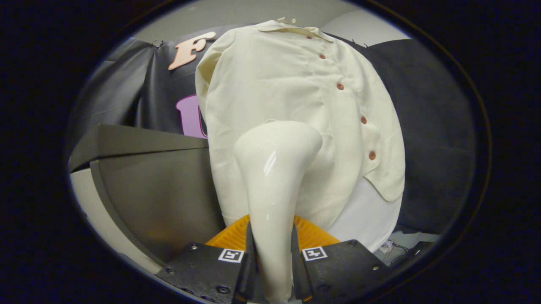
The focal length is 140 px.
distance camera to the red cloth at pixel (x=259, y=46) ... red cloth not visible
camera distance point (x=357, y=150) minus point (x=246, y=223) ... 76 millimetres
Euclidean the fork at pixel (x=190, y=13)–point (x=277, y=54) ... no fork visible
